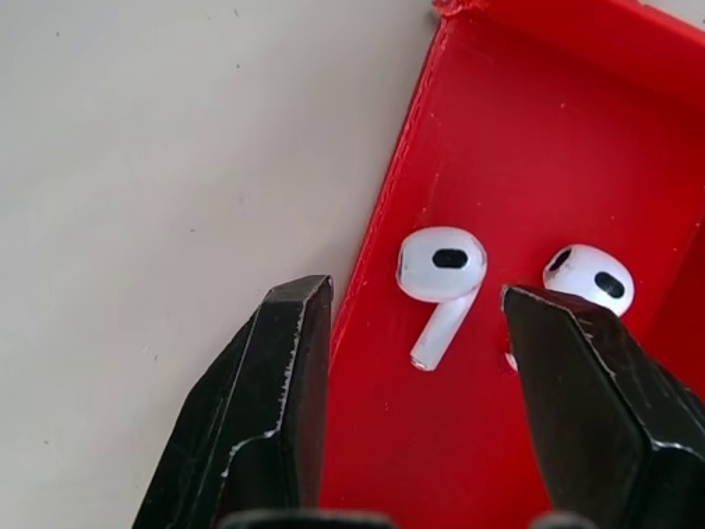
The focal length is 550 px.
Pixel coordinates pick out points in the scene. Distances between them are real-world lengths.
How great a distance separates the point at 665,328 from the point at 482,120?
0.07 metres

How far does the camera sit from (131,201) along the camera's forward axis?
0.12 m

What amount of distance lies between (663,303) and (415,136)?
0.07 meters

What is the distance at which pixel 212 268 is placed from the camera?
0.396 ft

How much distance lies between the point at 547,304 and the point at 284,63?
7.0cm

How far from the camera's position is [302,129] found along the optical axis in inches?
4.55

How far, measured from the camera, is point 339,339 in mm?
124

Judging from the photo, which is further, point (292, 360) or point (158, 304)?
point (158, 304)

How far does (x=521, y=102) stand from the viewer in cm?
11.4

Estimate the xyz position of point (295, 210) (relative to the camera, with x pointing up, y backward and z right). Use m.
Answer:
(0.012, -0.119, -0.012)

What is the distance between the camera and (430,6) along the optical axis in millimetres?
112

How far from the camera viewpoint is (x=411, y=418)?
0.13 metres

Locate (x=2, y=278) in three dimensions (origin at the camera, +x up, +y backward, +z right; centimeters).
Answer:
(-0.3, -11.9, -7.3)

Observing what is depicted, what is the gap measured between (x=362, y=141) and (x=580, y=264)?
52 millimetres

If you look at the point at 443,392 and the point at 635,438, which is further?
the point at 443,392

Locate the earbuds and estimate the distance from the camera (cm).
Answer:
(434, 272), 10.8 cm

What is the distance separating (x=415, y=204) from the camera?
11.8 centimetres

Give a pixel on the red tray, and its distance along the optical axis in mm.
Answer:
(567, 124), 117 mm

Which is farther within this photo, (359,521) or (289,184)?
(289,184)
